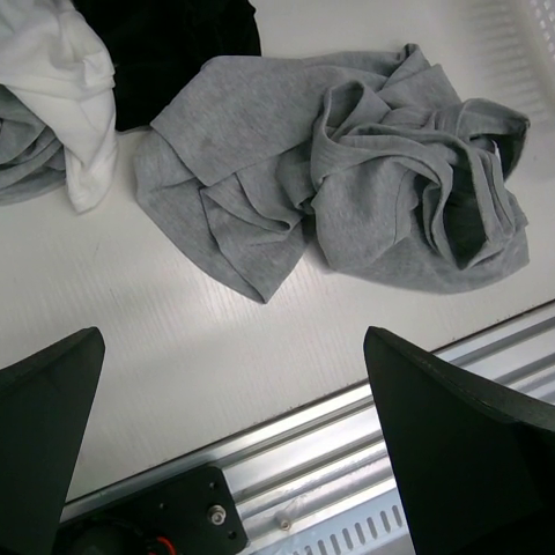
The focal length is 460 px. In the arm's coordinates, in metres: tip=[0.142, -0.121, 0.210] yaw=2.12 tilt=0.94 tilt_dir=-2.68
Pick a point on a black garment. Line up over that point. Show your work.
Black garment: at (158, 41)
Going straight down, the gripper lands at: (205, 319)
Gap right in the picture ≈ -0.036 m
Gap up in the picture ≈ 0.205 m
Picture right, in the arm's axes = (cos(yaw), sin(yaw)) = (cos(2.12), sin(2.12)) = (-0.522, 0.853)
Picture up, in the arm's axes = (-sin(yaw), cos(yaw)) = (-0.853, -0.522)
Move = gap right * picture right + gap up * picture up = -0.036 * (-0.522, 0.853) + 0.205 * (-0.853, -0.522) = (-0.156, -0.138) m
New position = tip + move = (0.142, -0.121) + (-0.156, -0.138) = (-0.014, -0.259) m
Length of the move = sqrt((-0.156)^2 + (-0.138)^2) = 0.208 m
Lined up before the move (within 0.02 m)? 0.208 >= 0.02, so no
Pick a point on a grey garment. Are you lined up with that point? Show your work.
Grey garment: at (356, 149)
Going straight down, the gripper lands at: (205, 319)
Gap right in the picture ≈ 0.094 m
Gap up in the picture ≈ 0.111 m
Picture right, in the arm's axes = (cos(yaw), sin(yaw)) = (cos(2.12), sin(2.12)) = (-0.522, 0.853)
Picture up, in the arm's axes = (-sin(yaw), cos(yaw)) = (-0.853, -0.522)
Move = gap right * picture right + gap up * picture up = 0.094 * (-0.522, 0.853) + 0.111 * (-0.853, -0.522) = (-0.144, 0.022) m
New position = tip + move = (0.142, -0.121) + (-0.144, 0.022) = (-0.002, -0.099) m
Length of the move = sqrt((-0.144)^2 + 0.022^2) = 0.146 m
Lined up (within 0.02 m)? 0.146 >= 0.02, so no
